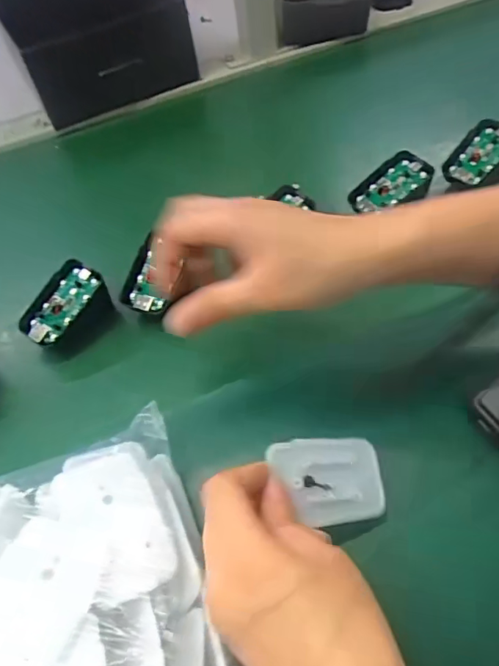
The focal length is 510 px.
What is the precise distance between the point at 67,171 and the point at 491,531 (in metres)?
0.571

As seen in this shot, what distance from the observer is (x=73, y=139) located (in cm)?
59.2

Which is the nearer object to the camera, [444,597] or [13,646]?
[13,646]

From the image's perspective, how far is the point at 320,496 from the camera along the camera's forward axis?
28.0 centimetres

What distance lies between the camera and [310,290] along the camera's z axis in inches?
10.10

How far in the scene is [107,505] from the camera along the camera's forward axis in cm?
25.6

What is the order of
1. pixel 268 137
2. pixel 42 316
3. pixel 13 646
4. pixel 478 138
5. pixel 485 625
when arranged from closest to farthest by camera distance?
pixel 13 646, pixel 485 625, pixel 42 316, pixel 478 138, pixel 268 137

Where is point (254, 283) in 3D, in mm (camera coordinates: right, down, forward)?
(3, -26, 262)

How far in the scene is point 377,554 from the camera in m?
0.311

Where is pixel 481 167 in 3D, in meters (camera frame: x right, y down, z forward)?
(0.203, -0.145, 0.439)

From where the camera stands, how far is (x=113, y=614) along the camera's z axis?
223 mm

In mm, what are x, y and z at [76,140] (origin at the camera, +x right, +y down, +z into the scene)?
(-203, -227, 596)

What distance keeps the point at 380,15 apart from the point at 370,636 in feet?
2.452

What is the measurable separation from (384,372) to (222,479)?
17.3 centimetres

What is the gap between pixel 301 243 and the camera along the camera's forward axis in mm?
254

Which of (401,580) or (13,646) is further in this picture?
(401,580)

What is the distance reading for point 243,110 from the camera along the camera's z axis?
2.022 feet

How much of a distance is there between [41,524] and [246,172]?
54.1 centimetres

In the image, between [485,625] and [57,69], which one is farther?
[57,69]

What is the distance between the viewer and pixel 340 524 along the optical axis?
0.913 feet

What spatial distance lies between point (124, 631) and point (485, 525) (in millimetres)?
209

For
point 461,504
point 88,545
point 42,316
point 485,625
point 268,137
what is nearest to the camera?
point 88,545
